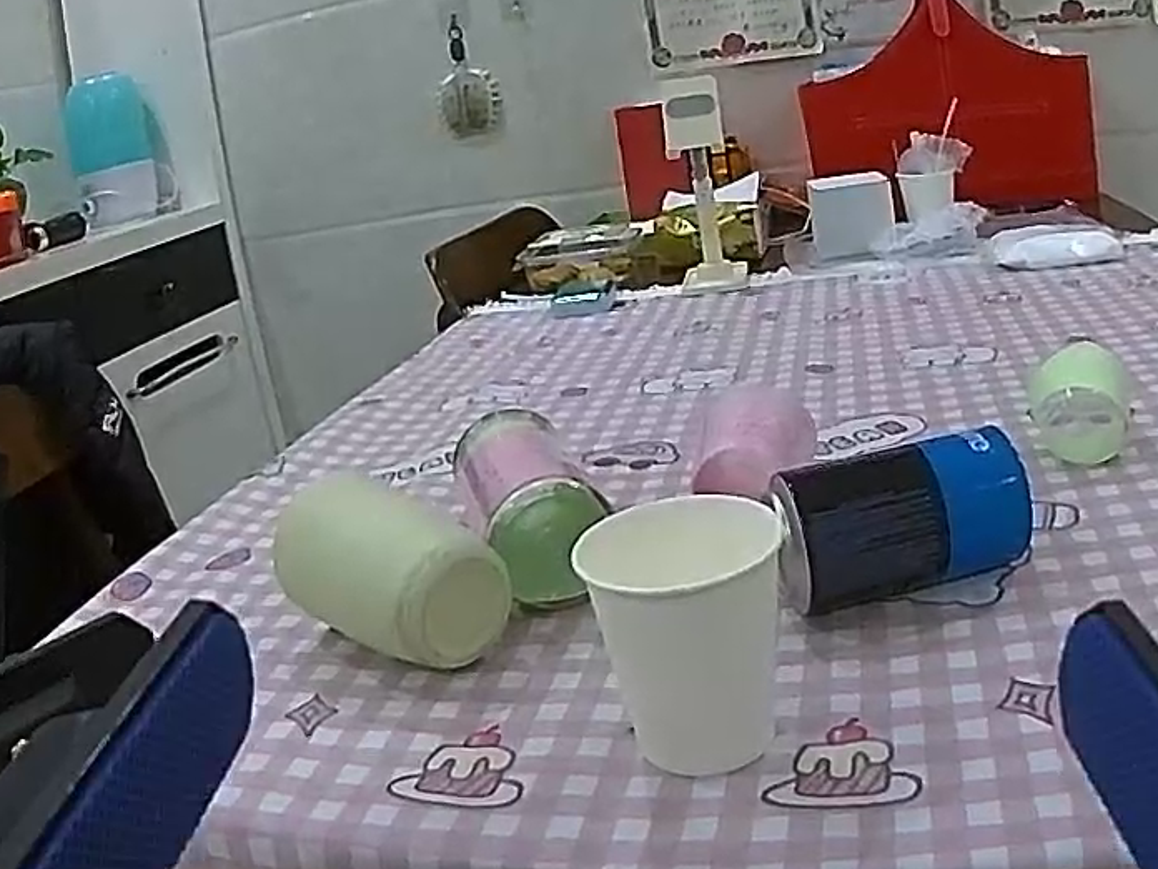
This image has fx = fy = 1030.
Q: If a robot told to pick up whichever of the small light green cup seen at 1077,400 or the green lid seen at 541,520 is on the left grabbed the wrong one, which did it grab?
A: the small light green cup
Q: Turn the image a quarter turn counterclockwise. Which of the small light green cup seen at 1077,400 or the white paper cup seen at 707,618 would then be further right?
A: the white paper cup
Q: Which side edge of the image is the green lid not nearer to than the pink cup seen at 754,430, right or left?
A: right
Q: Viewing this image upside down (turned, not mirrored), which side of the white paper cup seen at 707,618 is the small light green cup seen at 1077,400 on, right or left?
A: left
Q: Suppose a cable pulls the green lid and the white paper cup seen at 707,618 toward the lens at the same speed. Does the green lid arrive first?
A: no
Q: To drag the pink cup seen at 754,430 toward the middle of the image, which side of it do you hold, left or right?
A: left
